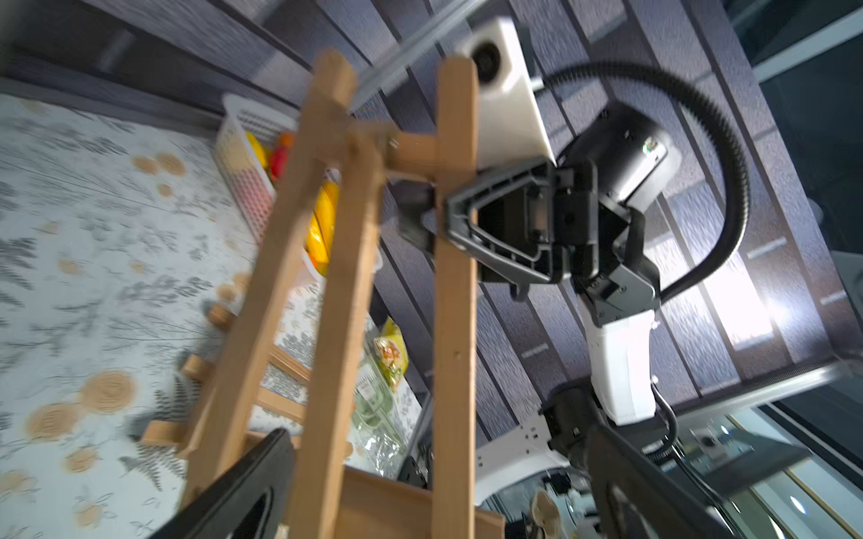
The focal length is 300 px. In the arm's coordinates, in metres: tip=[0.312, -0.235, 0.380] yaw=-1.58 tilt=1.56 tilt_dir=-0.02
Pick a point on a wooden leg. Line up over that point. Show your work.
Wooden leg: pixel (366, 160)
Going straight down, the gripper lands: below the picture
Gap right in the picture ≈ -0.072 m
Gap up in the picture ≈ 0.102 m
Picture right, in the arm's axes = (cos(yaw), sin(yaw)) = (cos(-1.58), sin(-1.58)) = (-0.009, -1.000)
Picture up, in the arm's axes = (-sin(yaw), cos(yaw)) = (1.000, -0.009)
Move = gap right × picture right + gap up × picture up = -0.072 × (-0.009, -1.000) + 0.102 × (1.000, -0.009) = (0.103, 0.071) m
New position = tip + move = (0.312, -0.235) + (0.103, 0.071) = (0.415, -0.164) m
Distance to move = √(0.103² + 0.071²) = 0.125 m
Lined up already (within 0.02 m)? 0.125 ≥ 0.02, so no
